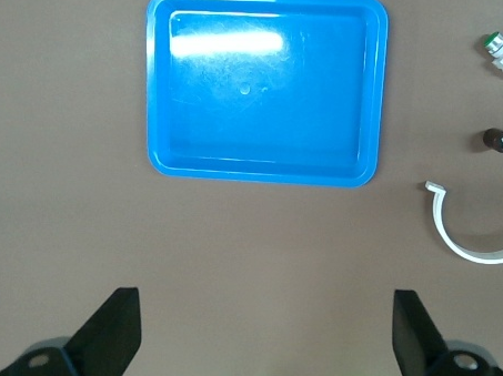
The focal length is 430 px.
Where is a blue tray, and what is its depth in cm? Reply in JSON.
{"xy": [265, 80], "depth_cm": 62.4}
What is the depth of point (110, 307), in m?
0.133
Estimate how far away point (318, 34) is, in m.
0.608
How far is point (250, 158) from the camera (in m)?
0.645
